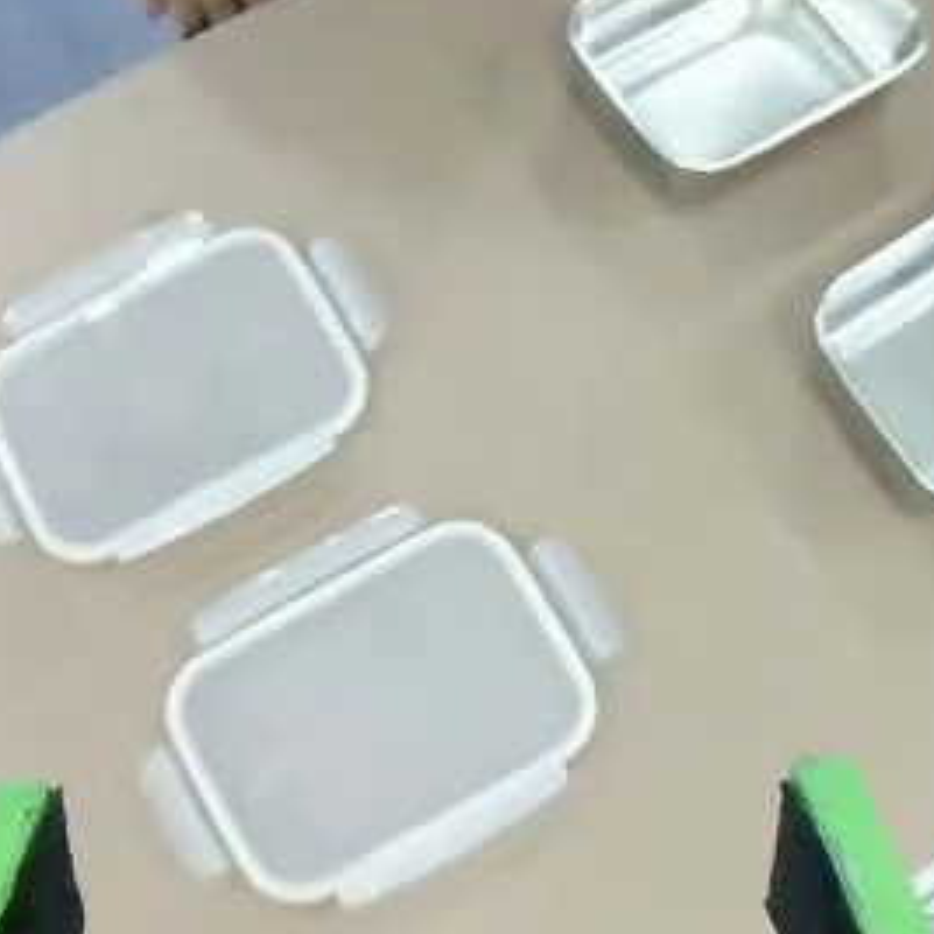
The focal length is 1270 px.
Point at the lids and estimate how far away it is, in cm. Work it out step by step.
Pixel: (379, 694)
Edges: (164, 823), (594, 589)
Size in pixels = sqrt((594 - 164)^2 + (823 - 589)^2) = 490 px
True size ≈ 23.6 cm
Depth = focal length * true size / size in pixels = 1270 * 23.6 / 490 = 61.2 cm
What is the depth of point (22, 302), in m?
0.651
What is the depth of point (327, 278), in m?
0.658
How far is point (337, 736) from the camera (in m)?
0.592
